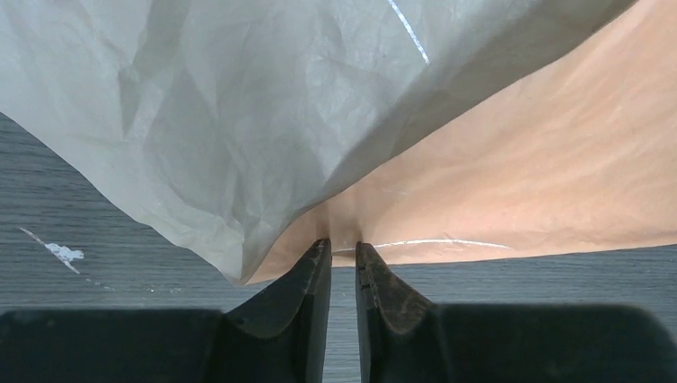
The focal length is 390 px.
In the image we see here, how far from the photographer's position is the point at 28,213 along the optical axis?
123 millimetres

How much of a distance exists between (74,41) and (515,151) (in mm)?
139

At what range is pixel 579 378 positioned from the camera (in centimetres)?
3.0

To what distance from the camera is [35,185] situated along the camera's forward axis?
0.387ft

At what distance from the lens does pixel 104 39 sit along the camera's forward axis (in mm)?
100

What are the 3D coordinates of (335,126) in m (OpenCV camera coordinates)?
(-0.001, -0.021, 0.123)

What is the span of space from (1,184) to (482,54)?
0.491 feet

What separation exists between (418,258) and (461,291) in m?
0.035

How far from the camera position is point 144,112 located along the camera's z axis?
0.112 m

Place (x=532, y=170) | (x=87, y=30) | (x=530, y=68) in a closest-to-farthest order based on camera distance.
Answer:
1. (x=87, y=30)
2. (x=530, y=68)
3. (x=532, y=170)

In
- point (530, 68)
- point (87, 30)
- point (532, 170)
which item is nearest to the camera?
point (87, 30)

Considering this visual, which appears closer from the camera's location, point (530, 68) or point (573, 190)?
point (530, 68)

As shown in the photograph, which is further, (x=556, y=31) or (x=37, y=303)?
(x=37, y=303)

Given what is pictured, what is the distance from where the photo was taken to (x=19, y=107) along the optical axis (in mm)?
106

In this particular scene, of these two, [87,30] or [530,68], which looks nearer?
[87,30]

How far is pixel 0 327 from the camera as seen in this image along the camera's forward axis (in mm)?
34

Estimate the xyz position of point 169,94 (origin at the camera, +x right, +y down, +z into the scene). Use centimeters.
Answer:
(-4.7, -2.7, 11.0)

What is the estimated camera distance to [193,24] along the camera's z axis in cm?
10.2

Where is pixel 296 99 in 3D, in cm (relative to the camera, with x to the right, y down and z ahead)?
(-1.2, -2.8, 11.7)

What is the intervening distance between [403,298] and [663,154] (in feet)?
0.460

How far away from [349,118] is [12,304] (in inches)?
5.44

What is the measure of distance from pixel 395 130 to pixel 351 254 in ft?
0.176

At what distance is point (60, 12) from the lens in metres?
0.096
